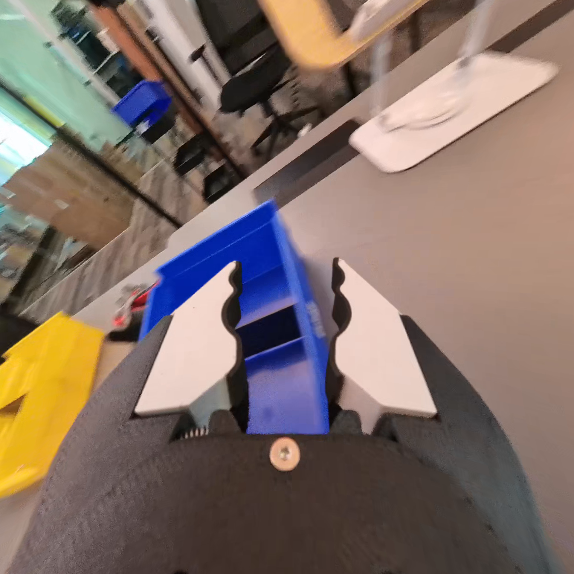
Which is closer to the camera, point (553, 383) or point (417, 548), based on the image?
point (417, 548)

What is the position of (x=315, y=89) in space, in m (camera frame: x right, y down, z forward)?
(0.269, -1.845, 2.246)

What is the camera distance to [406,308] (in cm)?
26.2

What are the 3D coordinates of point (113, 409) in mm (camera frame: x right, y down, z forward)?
(-44, 31, 61)

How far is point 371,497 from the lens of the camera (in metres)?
0.043

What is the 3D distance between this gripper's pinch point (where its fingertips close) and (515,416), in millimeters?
212

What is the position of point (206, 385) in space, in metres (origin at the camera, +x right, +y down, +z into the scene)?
(-0.022, 0.027, 0.066)

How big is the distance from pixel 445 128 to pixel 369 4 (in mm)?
192

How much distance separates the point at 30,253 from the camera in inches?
161.39

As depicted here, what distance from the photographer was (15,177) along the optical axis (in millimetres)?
2270

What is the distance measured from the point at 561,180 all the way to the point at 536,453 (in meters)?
0.262

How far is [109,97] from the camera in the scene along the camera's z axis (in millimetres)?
2970

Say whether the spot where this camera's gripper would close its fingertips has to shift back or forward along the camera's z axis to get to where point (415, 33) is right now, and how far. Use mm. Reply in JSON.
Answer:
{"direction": "forward", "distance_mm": 1108}

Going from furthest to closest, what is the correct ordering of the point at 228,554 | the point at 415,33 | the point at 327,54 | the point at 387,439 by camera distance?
the point at 415,33 > the point at 327,54 > the point at 387,439 > the point at 228,554

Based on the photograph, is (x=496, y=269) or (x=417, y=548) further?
(x=496, y=269)

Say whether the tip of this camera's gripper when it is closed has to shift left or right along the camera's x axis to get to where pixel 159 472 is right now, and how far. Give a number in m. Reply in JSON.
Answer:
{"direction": "left", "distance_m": 0.025}

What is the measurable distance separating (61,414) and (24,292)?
5040mm

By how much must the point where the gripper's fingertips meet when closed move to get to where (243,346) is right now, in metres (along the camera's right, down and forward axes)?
(-0.059, 0.096, 0.172)

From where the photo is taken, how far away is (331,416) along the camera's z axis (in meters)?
0.214

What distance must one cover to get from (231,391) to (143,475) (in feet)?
0.091

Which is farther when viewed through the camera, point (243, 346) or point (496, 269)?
point (243, 346)

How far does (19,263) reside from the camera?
154.57 inches

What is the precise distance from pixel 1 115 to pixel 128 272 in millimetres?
4059

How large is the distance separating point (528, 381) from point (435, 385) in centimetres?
20.0

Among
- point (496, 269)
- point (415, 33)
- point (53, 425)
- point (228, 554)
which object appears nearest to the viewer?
point (228, 554)

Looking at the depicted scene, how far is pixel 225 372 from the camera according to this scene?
0.229ft

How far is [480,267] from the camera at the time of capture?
24.5 centimetres
